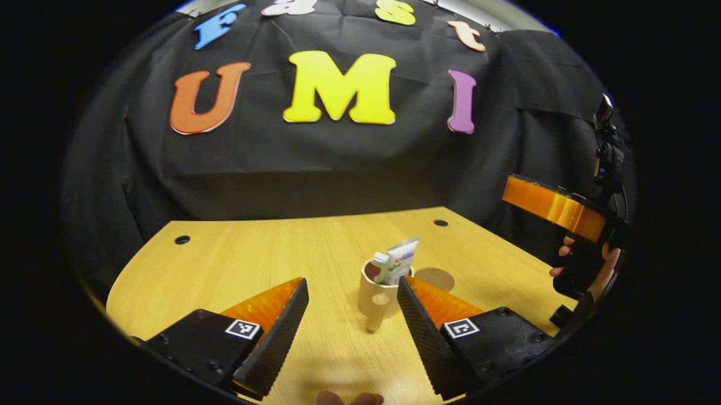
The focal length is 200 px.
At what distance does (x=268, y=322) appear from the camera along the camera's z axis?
0.242 feet

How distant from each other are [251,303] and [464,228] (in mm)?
589

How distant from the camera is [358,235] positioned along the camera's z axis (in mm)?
477

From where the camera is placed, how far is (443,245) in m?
0.44

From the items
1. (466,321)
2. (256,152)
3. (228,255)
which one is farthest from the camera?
(256,152)

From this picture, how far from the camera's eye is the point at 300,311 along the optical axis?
0.11 meters

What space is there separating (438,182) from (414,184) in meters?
0.11

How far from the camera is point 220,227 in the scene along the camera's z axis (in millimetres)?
424

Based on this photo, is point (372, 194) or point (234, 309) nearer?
point (234, 309)

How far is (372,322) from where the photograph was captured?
0.20 metres

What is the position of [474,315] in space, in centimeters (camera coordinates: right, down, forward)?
(5.6, 6.3, 6.8)

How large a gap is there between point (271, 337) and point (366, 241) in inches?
15.62

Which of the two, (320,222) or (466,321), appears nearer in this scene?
(466,321)

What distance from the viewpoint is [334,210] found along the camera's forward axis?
0.58 metres

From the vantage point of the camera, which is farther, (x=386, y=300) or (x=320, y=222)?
(x=320, y=222)

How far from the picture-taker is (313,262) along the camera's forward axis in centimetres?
35.6

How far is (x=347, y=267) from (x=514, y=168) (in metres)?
0.83

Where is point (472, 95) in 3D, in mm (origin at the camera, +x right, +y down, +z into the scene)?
(443, -474, 561)

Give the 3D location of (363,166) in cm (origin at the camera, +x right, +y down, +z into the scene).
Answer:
(0.8, -11.9, 55.4)

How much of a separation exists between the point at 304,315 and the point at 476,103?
0.91 metres

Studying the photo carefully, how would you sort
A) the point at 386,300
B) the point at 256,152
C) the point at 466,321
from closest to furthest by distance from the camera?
the point at 466,321
the point at 386,300
the point at 256,152

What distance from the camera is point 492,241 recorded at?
459 mm

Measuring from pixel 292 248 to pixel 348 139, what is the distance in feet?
1.16
